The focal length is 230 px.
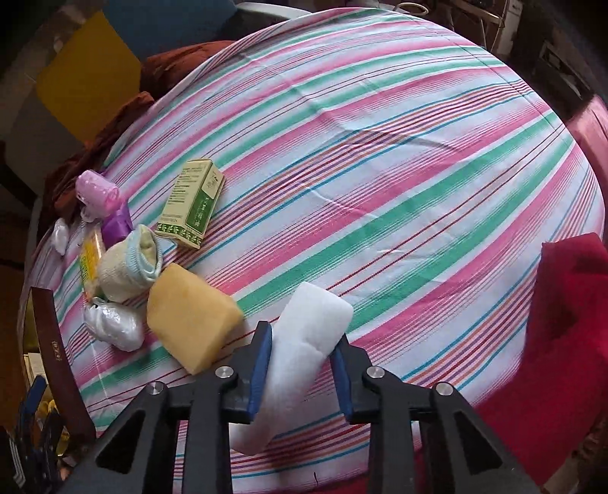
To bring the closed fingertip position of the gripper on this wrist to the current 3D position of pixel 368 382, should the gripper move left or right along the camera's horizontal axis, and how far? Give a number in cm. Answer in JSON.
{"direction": "right", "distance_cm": 2.3}

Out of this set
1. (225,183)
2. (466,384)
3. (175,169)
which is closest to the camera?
(466,384)

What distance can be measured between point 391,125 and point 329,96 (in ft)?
0.243

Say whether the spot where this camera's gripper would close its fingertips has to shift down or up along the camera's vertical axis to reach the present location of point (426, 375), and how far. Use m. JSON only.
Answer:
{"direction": "down", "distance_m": 0.035}

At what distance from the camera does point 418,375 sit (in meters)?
0.127

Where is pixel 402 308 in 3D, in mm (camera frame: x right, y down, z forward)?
(68, 28, 140)

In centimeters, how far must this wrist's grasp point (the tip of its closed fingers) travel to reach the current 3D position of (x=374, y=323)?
5.0

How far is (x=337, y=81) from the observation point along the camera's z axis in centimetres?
19.7

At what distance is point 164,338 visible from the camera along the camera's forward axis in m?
0.137

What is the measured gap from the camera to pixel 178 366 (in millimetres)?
165

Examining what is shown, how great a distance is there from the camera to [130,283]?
15.8cm

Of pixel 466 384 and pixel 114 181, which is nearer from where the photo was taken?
pixel 466 384

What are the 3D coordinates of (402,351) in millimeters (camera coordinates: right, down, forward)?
(67, 55, 133)

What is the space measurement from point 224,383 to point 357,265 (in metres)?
0.114

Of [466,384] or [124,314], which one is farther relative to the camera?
[124,314]

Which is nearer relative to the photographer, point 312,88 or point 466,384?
point 466,384

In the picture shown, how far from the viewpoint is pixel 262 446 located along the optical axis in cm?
9.2

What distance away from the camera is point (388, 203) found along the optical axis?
0.520 feet

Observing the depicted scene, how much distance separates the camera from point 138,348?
16.8 cm

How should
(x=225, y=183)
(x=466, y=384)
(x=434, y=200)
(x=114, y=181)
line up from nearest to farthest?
(x=466, y=384)
(x=434, y=200)
(x=225, y=183)
(x=114, y=181)

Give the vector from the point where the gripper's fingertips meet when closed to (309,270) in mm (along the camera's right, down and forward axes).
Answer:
(7, -34, 31)

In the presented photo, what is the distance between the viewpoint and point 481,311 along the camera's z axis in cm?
12.5

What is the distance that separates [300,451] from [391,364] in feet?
0.297

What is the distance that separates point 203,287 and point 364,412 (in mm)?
116

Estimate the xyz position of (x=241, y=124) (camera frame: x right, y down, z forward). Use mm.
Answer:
(-60, -150, 209)

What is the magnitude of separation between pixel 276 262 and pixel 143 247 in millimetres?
117

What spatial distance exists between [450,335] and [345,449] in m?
0.106
